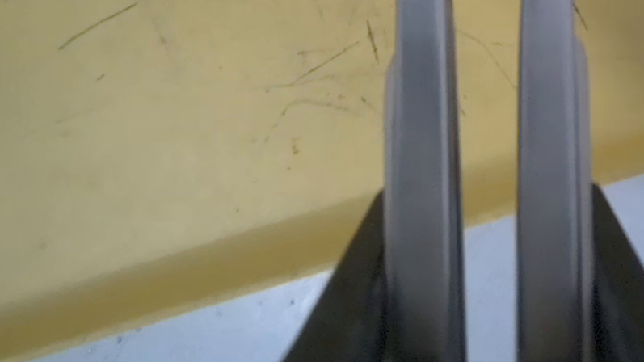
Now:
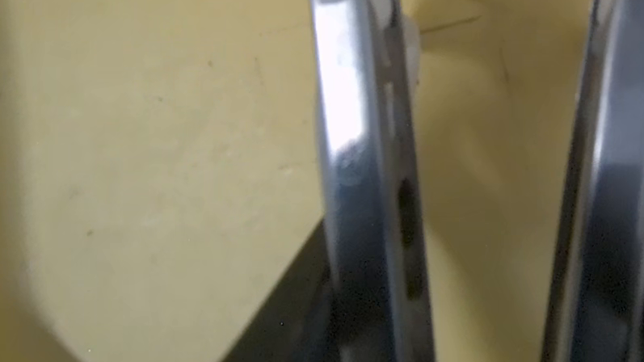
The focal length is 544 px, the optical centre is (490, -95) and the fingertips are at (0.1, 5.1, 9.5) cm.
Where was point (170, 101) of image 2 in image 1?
out of view
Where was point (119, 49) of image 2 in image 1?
out of view
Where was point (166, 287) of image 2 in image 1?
out of view
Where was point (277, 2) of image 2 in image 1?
[0, 23]
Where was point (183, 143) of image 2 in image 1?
out of view
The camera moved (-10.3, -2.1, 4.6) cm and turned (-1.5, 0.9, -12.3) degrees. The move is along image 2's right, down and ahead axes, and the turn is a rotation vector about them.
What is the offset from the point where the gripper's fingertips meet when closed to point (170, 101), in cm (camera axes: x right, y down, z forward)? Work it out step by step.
In image 1: out of view, so can't triangulate
Depth: about 10.4 cm
Right of the camera: about -6.1 cm
Down from the camera: about 3.5 cm
From the fingertips = (right, down, depth) - fingertips = (-6.1, 3.5, 10.4) - (0.1, 5.1, 9.5) = (-6.2, -1.6, 0.9) cm
Between the fingers? no
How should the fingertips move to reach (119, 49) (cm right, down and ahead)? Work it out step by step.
In image 1: out of view, so can't triangulate
Depth: about 10.3 cm
Right of the camera: about -7.0 cm
Down from the camera: about 2.5 cm
From the fingertips = (right, down, depth) - fingertips = (-7.0, 2.5, 10.3) - (0.1, 5.1, 9.5) = (-7.1, -2.6, 0.8) cm
Between the fingers? no
